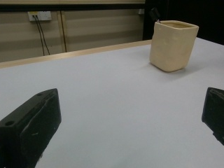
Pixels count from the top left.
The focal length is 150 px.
Ignore everything else; how wide is the cup at column 173, row 45? Tell me briefly. The cup at column 173, row 45 has a width of 98 mm.
Guess how far the cup at column 173, row 45 is from the lens. Tell me briefly. In camera coordinates, the cup at column 173, row 45 has a depth of 340 mm.
